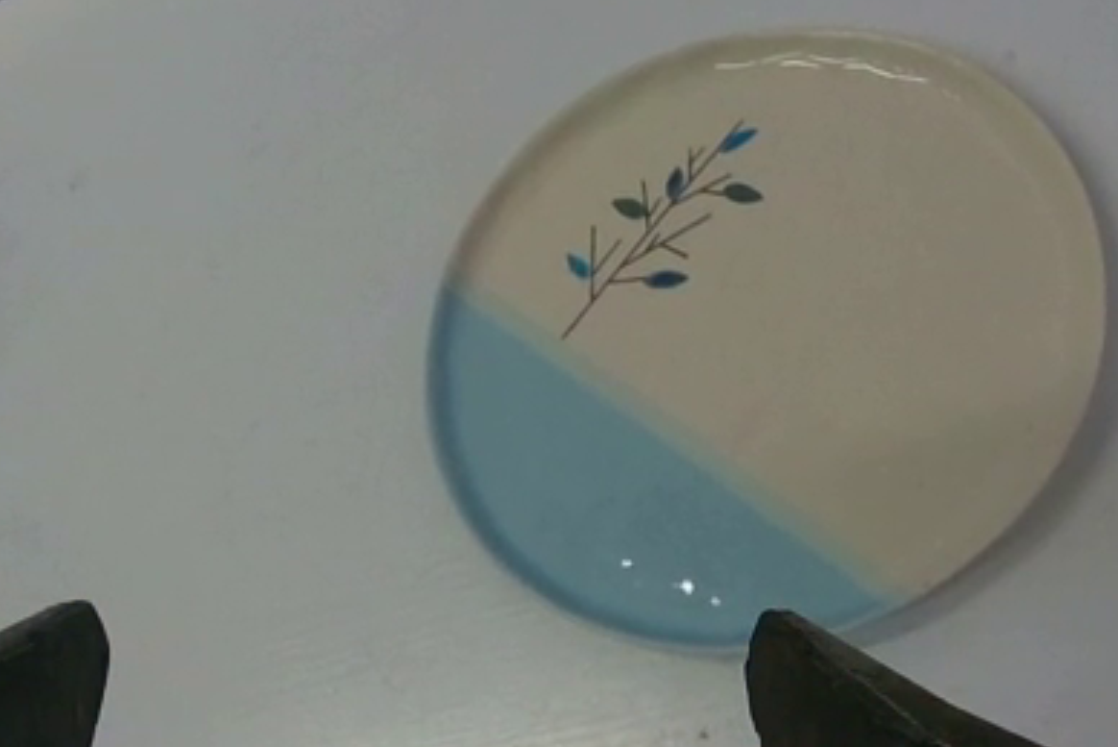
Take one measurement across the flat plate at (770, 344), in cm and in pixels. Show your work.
Actual span ≈ 20.8 cm
Opposite edges: (430, 341), (1105, 341)
Span in the image = 1105 - 430 = 675 px
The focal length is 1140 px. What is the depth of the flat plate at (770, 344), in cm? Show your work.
Depth = focal length · actual span / span in the image = 1140 · 20.8 / 675 = 35.1 cm
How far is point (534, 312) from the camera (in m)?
0.387
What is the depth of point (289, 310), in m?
0.445
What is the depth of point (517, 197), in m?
0.405
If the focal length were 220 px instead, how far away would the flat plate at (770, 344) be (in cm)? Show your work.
Depth = focal length · actual span / span in the image = 220 · 20.8 / 675 = 6.8 cm
